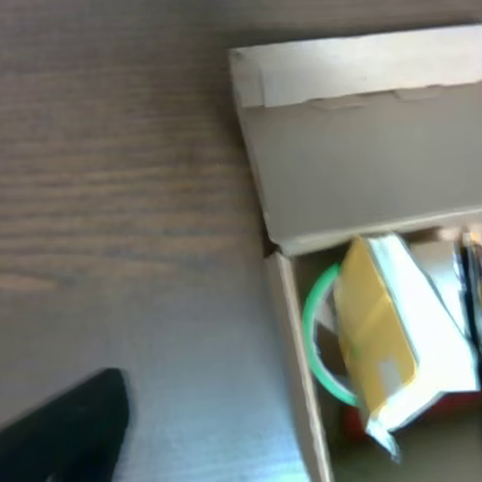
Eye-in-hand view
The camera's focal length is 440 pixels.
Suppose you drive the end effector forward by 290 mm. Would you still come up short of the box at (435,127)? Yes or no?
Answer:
No
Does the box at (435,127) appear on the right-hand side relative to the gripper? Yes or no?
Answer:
Yes
